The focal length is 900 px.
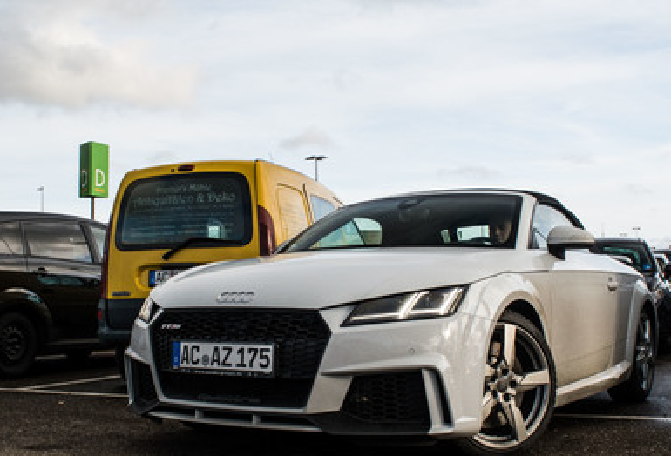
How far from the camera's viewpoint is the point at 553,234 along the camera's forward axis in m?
4.74

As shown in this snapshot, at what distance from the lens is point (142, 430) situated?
486cm

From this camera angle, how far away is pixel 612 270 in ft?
19.7

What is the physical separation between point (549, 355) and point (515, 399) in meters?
0.35

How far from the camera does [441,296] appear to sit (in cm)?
383

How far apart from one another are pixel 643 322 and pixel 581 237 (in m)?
1.94

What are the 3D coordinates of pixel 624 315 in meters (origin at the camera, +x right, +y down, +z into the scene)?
(1.93, 0.59, 6.02)

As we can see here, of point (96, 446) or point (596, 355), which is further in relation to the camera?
point (596, 355)

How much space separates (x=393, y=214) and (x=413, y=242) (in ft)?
1.31

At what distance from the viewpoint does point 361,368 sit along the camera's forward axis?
3.63 metres

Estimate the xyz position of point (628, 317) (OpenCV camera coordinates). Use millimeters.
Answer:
(1969, 606, 6084)

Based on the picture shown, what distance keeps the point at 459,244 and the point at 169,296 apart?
1.55 m

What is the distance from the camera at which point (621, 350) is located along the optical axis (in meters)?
5.89

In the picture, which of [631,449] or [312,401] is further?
[631,449]

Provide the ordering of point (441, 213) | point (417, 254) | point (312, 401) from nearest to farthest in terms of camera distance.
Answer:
point (312, 401) < point (417, 254) < point (441, 213)

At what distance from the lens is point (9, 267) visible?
8284 mm

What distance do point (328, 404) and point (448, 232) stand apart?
163 cm

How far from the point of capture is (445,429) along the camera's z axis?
363 cm

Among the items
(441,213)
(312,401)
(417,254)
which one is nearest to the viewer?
(312,401)

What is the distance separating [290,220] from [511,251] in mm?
2895

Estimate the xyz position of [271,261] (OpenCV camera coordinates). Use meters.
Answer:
(-0.33, 0.17, 4.50)

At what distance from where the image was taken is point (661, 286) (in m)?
10.4

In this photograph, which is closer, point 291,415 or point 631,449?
point 291,415
